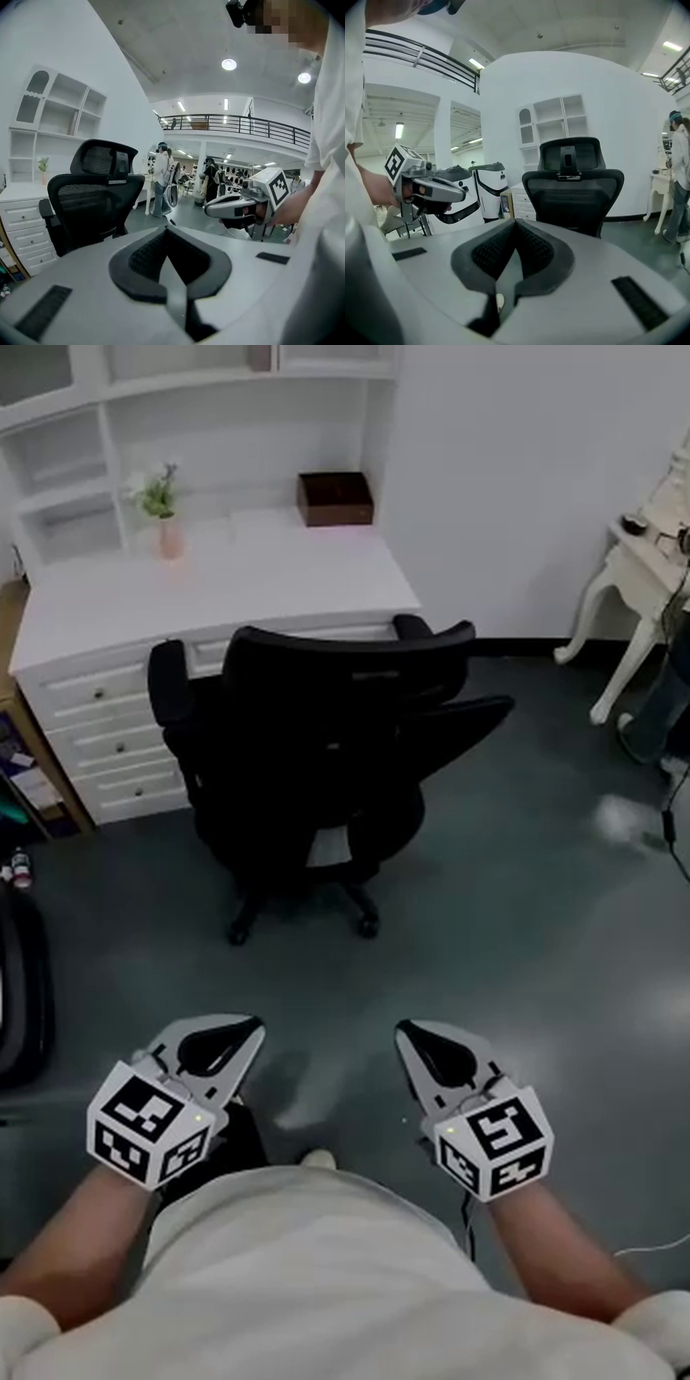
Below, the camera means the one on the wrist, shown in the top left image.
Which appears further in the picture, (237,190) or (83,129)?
(237,190)

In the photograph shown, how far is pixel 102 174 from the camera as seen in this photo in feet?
1.169

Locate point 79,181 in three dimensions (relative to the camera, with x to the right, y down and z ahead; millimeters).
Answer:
(-344, 34, 289)

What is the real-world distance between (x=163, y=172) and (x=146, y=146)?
0.767m

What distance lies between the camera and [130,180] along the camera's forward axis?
20.08 inches

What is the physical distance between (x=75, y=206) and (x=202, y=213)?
2795 mm

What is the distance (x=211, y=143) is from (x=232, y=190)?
2.269 metres

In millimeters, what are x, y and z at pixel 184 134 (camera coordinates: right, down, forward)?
(554, -1744, 4502)

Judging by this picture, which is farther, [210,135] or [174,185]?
[210,135]

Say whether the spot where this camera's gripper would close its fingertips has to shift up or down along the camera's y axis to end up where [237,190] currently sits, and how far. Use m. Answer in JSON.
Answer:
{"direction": "down", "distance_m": 0.716}

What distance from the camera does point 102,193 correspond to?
1.280ft

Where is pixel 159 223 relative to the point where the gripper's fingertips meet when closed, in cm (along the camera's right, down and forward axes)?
(-24.5, 95.0, 175.3)

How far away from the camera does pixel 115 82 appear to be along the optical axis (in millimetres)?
1058

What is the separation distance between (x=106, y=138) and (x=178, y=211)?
2.284 meters

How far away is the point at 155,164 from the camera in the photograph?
207.5 centimetres

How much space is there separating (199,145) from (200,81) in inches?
127.37

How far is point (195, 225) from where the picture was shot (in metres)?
2.001

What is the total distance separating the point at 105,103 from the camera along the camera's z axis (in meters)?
1.028

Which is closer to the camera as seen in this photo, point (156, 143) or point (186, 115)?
point (156, 143)

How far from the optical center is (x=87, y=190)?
32.3 centimetres

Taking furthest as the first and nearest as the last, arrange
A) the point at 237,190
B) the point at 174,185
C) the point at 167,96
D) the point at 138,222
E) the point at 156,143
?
the point at 167,96 > the point at 237,190 > the point at 156,143 > the point at 174,185 > the point at 138,222

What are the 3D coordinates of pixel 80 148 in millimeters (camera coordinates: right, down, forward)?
(-361, -97, 309)

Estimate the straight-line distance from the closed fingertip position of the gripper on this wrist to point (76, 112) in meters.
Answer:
1.402

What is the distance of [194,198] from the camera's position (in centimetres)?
333.6

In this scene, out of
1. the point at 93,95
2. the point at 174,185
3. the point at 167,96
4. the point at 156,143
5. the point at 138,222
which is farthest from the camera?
the point at 167,96

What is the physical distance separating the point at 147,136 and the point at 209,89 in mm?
4412

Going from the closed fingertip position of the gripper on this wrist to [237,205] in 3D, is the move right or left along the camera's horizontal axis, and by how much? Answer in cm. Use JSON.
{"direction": "right", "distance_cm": 14.3}
